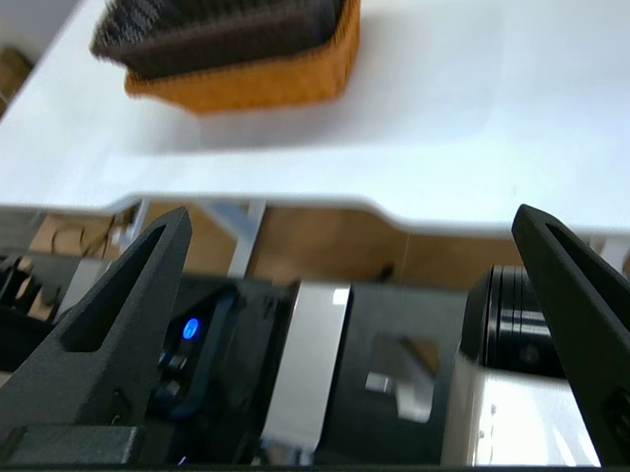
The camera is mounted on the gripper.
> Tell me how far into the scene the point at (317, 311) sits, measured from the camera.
Somewhere near 37.2 centimetres.
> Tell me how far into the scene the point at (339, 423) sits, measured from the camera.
Somewhere near 32.6 centimetres.
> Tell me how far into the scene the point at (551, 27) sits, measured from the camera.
Somewhere near 45.5 centimetres.
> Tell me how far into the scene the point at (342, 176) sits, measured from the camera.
Somewhere near 46.2 centimetres.
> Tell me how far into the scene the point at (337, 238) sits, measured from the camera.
Somewhere near 127.0 centimetres.
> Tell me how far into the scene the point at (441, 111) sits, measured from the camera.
Somewhere near 45.6 centimetres.
